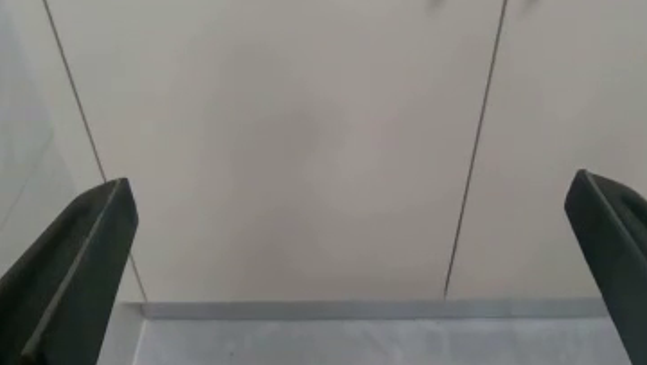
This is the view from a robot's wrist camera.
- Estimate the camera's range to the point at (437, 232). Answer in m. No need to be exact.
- The depth is 0.65 metres.
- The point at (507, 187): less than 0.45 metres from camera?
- No.
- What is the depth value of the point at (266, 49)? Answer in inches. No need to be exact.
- 20 inches, roughly.
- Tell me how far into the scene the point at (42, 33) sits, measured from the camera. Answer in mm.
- 484 millimetres, roughly.
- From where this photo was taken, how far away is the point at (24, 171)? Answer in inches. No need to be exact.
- Looks like 20 inches.
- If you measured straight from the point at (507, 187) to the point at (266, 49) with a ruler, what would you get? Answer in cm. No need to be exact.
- Straight line: 29 centimetres.
